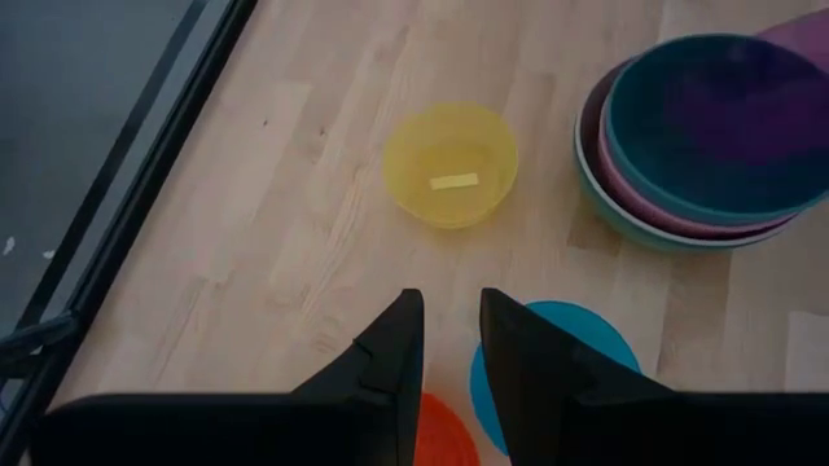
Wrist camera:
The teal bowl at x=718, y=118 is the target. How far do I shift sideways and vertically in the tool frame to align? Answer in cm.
right 20.0cm / up 3.5cm
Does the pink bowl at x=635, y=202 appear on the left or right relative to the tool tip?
right
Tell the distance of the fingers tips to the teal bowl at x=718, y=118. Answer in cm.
28.9cm
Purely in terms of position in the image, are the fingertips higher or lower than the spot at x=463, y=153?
lower
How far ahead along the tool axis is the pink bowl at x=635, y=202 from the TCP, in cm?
18.9cm
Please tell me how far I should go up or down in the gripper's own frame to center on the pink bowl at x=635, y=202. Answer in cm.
down 2.2cm
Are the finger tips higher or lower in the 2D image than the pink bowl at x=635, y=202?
lower
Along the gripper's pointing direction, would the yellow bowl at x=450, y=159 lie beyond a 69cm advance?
no
